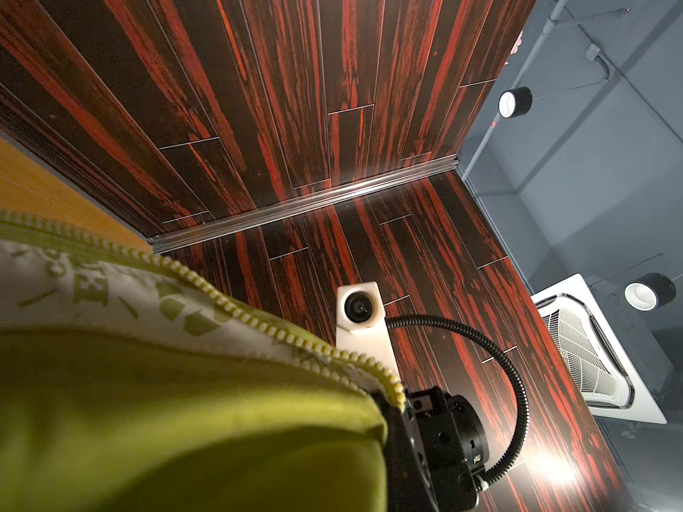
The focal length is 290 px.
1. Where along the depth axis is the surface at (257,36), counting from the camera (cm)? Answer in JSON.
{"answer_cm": 47.6}
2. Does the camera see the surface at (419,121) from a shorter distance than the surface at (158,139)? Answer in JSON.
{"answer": false}
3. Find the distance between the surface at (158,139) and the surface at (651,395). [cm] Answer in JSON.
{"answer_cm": 271.0}
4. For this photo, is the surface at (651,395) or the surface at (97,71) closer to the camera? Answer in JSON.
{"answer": "surface at (97,71)"}
